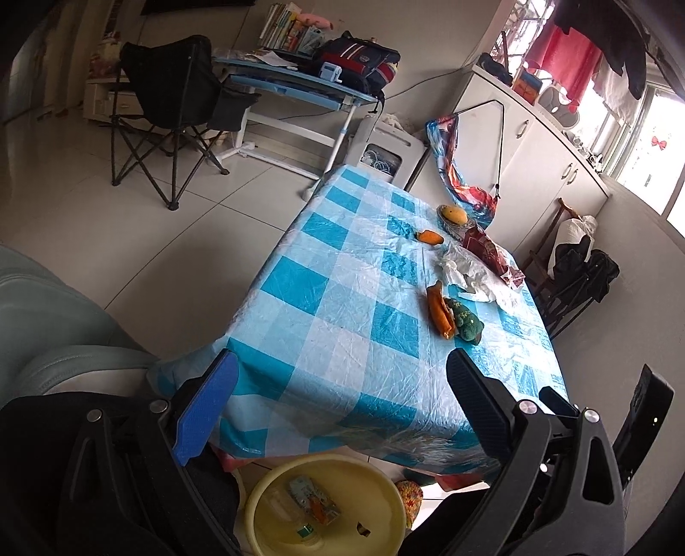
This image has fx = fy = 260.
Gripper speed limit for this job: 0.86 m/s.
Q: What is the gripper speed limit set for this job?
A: The gripper speed limit is 0.86 m/s.
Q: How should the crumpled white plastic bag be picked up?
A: Pinch a raised fold gently and lift slowly so the thin plastic doesn't tear or drag nearby things along.
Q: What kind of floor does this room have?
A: The floor is covered in large, pale, shiny tiles.
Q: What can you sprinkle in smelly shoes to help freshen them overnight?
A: Baking soda
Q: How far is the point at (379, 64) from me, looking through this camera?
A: It's roughly 835 millimetres from the lens.
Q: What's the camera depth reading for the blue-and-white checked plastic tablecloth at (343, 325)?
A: 236 millimetres or so.
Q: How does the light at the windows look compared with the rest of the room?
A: Much brighter, nearly washed out
